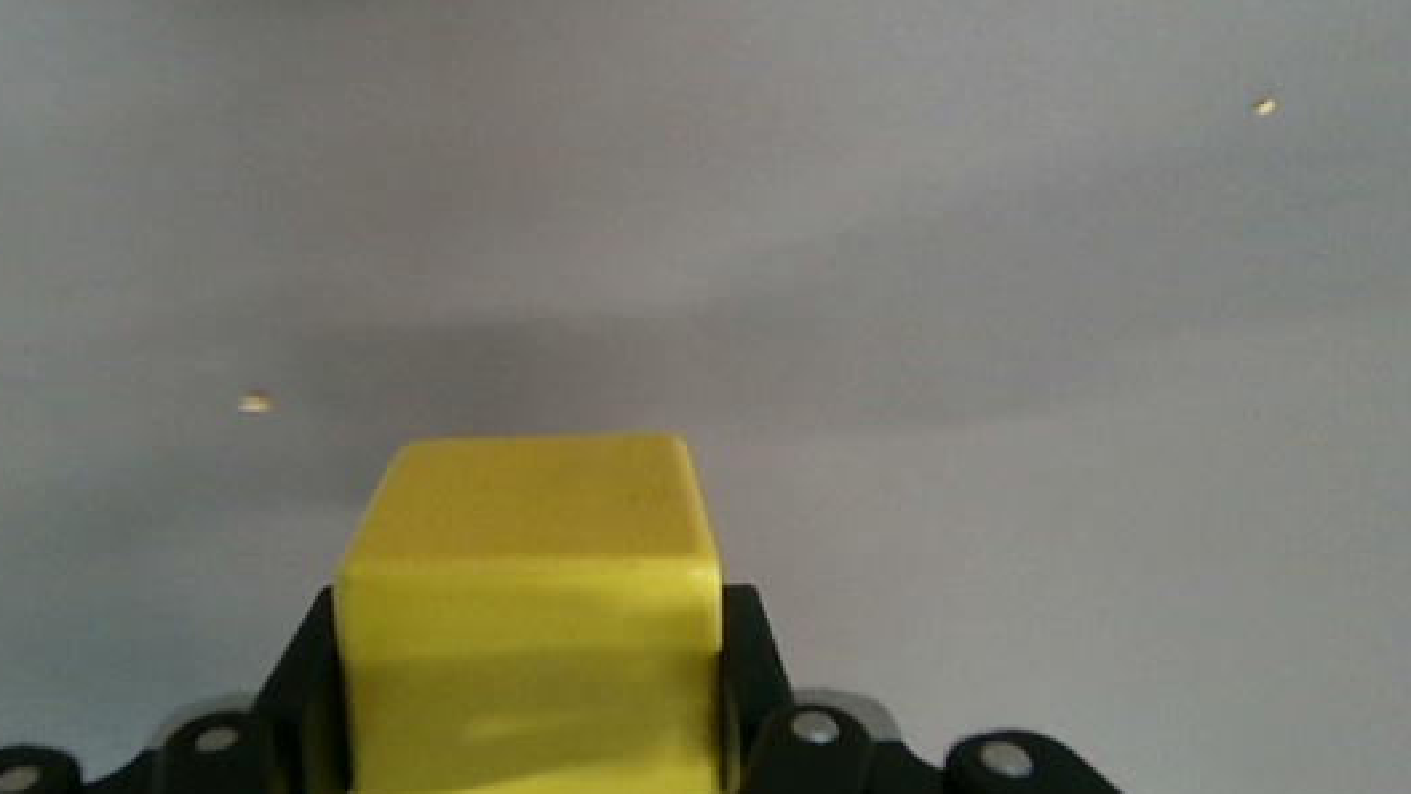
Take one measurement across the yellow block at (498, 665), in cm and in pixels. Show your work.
Actual span: about 4.6 cm
Edges: (343, 665), (714, 665)
Span in the image = 714 - 343 = 371 px
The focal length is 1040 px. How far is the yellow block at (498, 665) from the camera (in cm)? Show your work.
Distance = focal length * actual span / span in the image = 1040 * 4.6 / 371 = 12.9 cm
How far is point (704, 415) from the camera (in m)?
0.26
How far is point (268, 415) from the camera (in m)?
0.26
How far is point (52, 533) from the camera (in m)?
0.28
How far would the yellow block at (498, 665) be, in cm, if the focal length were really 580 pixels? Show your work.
Distance = focal length * actual span / span in the image = 580 * 4.6 / 371 = 7.2 cm
